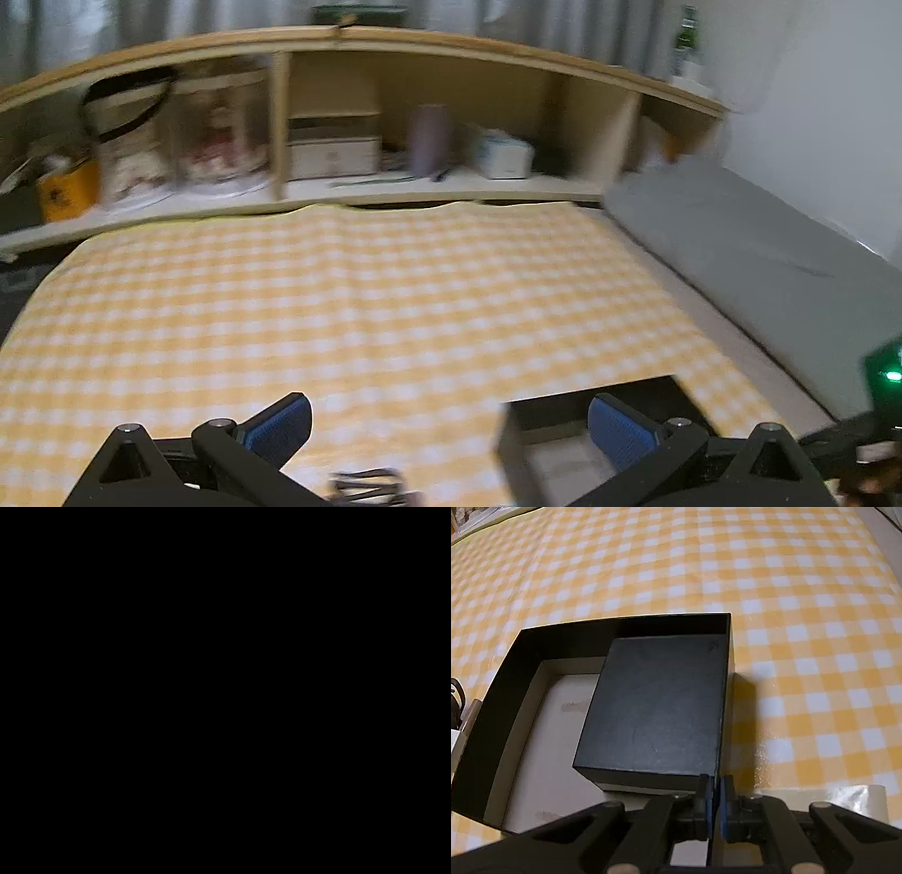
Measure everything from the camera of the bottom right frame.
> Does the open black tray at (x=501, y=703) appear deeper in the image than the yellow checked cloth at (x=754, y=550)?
no
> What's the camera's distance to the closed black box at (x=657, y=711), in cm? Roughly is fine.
20 cm
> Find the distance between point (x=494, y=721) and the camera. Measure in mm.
233 mm
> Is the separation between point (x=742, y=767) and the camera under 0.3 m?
yes
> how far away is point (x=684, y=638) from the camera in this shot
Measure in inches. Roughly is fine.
9 in
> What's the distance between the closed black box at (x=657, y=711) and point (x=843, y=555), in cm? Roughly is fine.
31 cm
